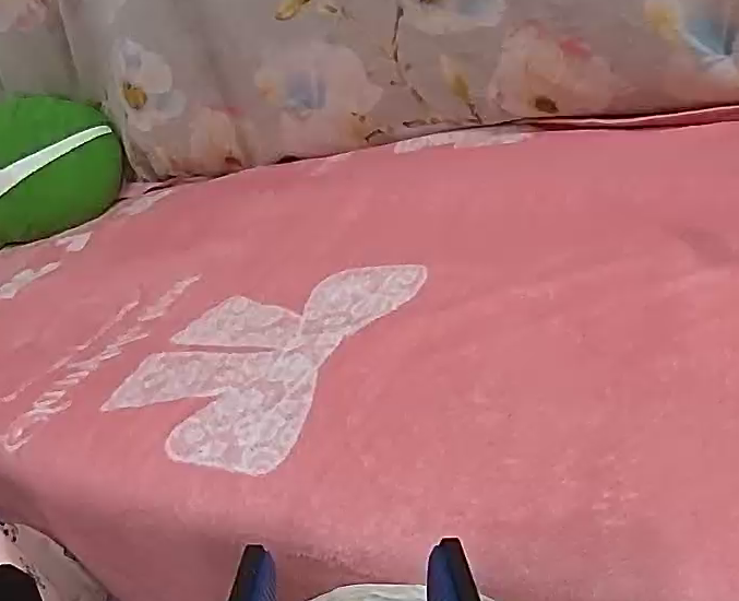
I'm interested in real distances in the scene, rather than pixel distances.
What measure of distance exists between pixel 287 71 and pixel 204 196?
0.761 ft

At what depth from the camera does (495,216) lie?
0.660m

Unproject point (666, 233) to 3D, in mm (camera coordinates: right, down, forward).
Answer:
(253, -64, 540)

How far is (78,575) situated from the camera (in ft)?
1.932

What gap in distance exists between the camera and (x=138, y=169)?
1253 mm

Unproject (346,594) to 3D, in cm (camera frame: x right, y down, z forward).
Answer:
(-1.2, 15.7, 33.9)

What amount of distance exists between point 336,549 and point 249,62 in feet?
2.737

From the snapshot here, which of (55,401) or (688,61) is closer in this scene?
(55,401)

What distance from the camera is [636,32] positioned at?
73.4 centimetres

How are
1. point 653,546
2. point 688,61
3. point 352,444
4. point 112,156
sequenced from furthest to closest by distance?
point 112,156, point 688,61, point 352,444, point 653,546

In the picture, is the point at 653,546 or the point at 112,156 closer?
the point at 653,546

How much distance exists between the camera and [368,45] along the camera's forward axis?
2.973 feet

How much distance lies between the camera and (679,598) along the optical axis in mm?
268

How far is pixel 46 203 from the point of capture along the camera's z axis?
1152 millimetres

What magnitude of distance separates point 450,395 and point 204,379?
0.699 feet

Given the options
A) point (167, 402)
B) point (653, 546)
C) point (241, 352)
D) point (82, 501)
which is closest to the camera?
point (653, 546)

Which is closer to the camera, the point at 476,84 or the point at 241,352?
the point at 241,352

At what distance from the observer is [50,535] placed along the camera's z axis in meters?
0.572

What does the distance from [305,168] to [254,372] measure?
52.8 centimetres

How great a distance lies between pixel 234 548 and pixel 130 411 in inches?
7.01

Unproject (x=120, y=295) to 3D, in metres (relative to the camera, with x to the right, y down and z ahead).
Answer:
(-0.297, -0.012, 0.777)

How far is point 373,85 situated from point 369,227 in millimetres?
324

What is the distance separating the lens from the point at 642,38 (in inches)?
28.98
